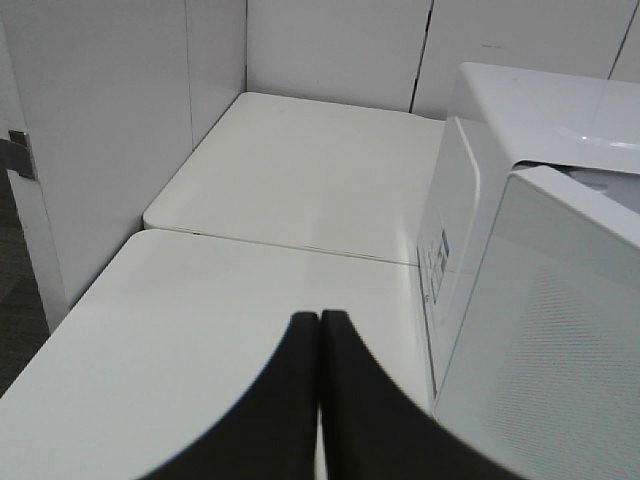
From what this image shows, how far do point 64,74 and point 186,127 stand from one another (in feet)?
0.994

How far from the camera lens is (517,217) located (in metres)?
0.300

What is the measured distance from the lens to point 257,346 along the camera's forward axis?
0.455 m

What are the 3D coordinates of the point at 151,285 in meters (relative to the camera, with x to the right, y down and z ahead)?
(-0.172, 0.070, 0.513)

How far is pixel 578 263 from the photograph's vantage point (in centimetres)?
26.3

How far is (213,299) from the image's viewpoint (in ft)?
1.649

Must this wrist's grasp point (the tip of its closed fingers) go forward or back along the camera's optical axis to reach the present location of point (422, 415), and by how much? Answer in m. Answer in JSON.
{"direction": "back", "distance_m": 0.047}

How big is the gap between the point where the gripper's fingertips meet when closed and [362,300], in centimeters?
41.0

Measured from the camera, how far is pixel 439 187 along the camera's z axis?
20.17 inches

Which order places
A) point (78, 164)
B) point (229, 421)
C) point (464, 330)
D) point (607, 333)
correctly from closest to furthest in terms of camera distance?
point (229, 421) → point (607, 333) → point (464, 330) → point (78, 164)

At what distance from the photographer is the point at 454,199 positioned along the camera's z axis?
43.5cm

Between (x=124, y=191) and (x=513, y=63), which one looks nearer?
(x=124, y=191)

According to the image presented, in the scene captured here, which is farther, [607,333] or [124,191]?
[124,191]

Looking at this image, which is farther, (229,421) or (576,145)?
(576,145)

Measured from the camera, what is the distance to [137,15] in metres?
0.538

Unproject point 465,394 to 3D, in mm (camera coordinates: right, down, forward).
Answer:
(108, 129, 363)

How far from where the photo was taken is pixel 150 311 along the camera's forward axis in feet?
1.576

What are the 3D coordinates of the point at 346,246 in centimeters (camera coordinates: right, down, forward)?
(3.5, 3.5, 60.3)

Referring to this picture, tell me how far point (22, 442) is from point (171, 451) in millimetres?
105

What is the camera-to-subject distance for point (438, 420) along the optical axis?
39.9 centimetres

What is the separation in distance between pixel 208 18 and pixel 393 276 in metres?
0.485

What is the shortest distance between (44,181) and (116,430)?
0.706 ft

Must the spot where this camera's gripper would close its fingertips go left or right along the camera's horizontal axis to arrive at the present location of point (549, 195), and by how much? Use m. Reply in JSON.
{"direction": "right", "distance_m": 0.128}

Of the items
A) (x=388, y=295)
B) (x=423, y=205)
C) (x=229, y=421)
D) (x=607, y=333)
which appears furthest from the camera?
(x=423, y=205)

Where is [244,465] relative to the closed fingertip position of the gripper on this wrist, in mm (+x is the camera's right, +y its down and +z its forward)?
(-9, -1, -60)

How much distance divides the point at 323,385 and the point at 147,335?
15.52 inches

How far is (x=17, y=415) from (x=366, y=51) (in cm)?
80.4
